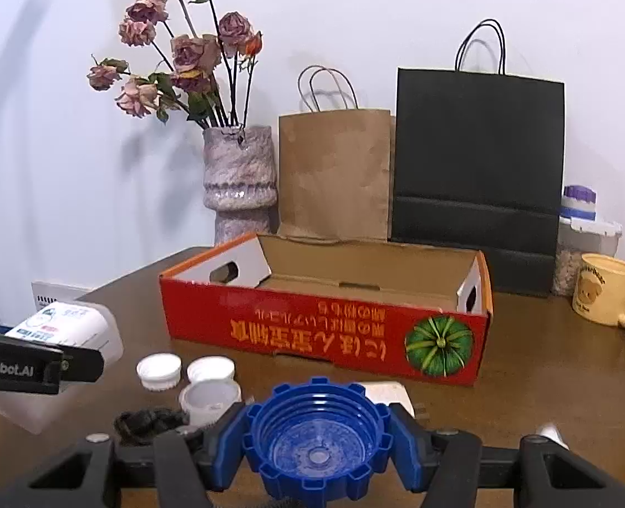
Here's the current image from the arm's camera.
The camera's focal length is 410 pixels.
Is the spot at column 188, row 323 farther from the camera than the ribbed blue cap at column 316, row 442?
A: No
B: Yes
=> B
Depth estimate for the spot at column 34, row 116, please.
A: 526 mm
B: 1021 mm
=> B
How far into the scene is the spot at column 166, row 355, counting from the camera?
A: 248 mm
B: 362 mm
C: 530 mm
D: 774 mm
=> B
